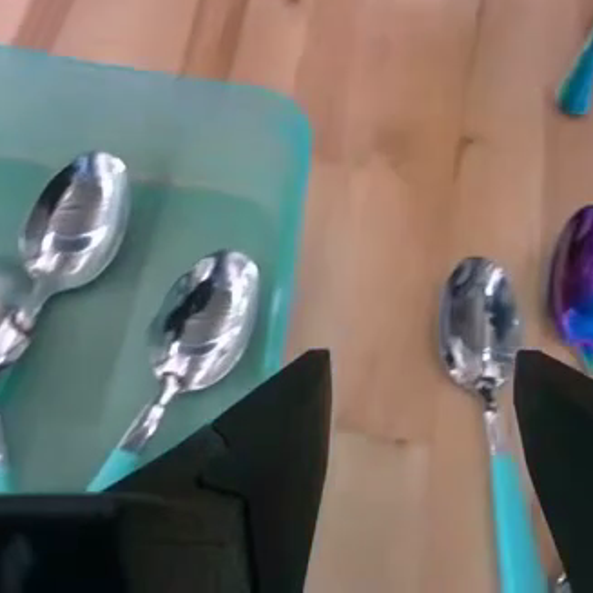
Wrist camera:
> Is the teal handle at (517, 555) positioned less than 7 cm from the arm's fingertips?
nope
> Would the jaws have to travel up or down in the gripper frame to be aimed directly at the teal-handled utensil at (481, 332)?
down
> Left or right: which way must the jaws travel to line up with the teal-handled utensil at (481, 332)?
right
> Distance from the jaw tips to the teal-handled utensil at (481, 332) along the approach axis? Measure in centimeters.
12.9
